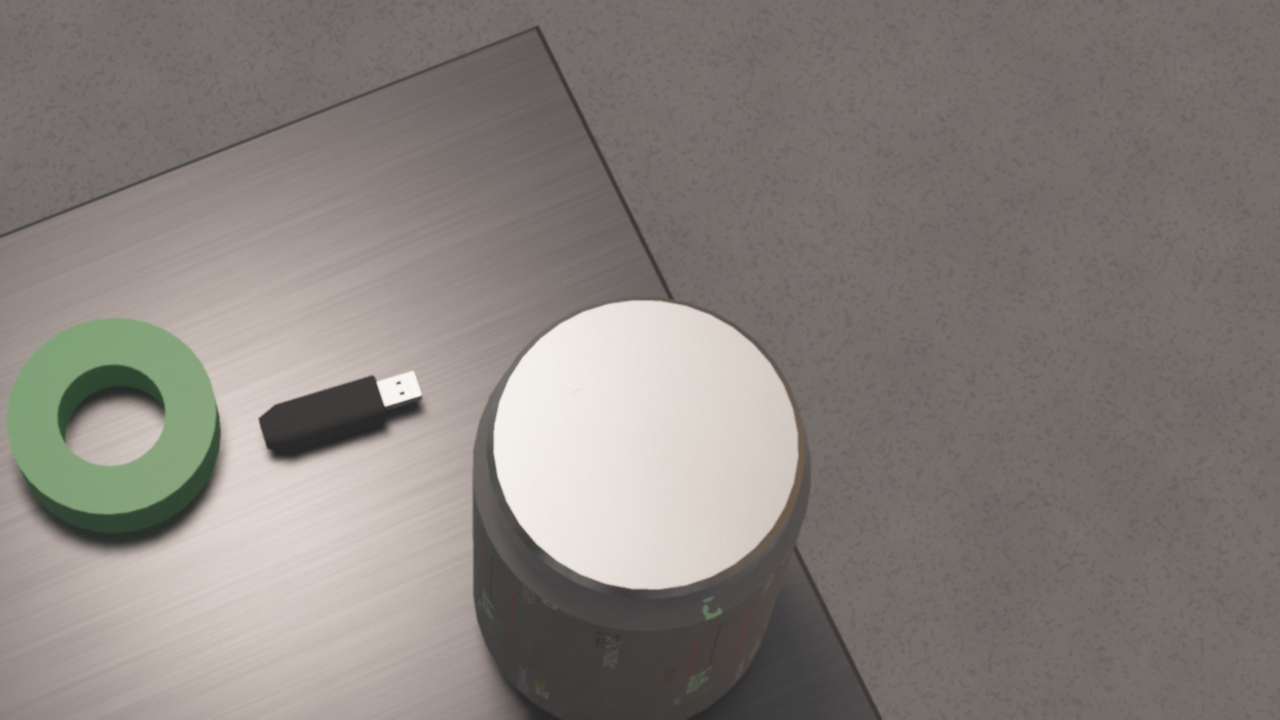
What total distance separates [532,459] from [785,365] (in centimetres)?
99.3

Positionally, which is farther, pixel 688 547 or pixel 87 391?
pixel 87 391

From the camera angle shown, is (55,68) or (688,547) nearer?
(688,547)

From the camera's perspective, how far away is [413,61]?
5.936 feet

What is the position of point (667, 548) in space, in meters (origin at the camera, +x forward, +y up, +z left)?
(0.761, -0.048, -0.007)

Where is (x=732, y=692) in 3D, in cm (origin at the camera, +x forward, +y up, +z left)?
(89.2, -9.9, -2.8)

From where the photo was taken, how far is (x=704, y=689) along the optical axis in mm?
856

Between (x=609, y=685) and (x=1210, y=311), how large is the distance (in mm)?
1018

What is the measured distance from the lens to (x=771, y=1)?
1836mm

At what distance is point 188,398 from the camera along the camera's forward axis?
895 mm

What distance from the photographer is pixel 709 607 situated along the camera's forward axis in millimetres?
775

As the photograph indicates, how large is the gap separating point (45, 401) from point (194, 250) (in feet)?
0.24

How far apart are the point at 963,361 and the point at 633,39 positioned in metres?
0.28

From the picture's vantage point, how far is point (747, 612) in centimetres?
79.7

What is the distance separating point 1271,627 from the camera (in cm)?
171.3

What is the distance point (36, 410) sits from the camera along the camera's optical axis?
0.89 meters

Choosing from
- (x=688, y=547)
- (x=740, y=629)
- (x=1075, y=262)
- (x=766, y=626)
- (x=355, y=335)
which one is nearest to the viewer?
(x=688, y=547)

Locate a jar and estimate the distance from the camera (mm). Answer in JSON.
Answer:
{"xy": [635, 509], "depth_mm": 764}
